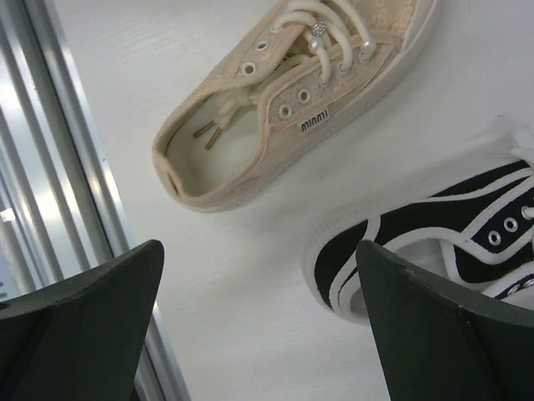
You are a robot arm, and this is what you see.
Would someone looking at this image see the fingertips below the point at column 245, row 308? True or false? False.
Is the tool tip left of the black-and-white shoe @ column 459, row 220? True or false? True.
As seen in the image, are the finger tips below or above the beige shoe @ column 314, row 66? Below.
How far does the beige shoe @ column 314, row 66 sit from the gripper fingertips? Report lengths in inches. 4.5 inches.
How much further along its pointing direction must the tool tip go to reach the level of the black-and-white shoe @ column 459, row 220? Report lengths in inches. 1.4 inches.
